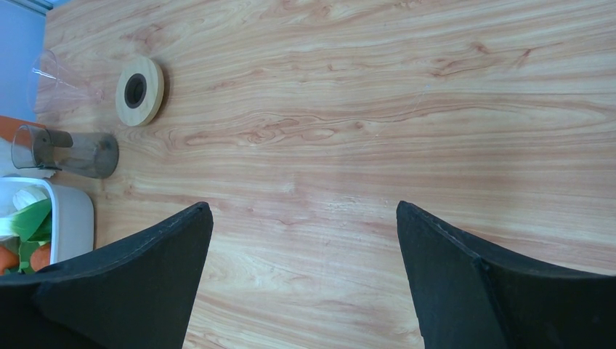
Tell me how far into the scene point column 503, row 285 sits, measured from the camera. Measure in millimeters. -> About 68 millimeters.
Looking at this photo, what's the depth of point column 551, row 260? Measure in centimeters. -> About 26.4 centimeters from the camera.
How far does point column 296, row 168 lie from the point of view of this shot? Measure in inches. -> The camera is 15.5 inches from point column 296, row 168.
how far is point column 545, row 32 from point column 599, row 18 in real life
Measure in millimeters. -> The distance is about 35 millimeters.
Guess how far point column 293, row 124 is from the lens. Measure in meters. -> About 0.399 meters.
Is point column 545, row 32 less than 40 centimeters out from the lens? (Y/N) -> Y
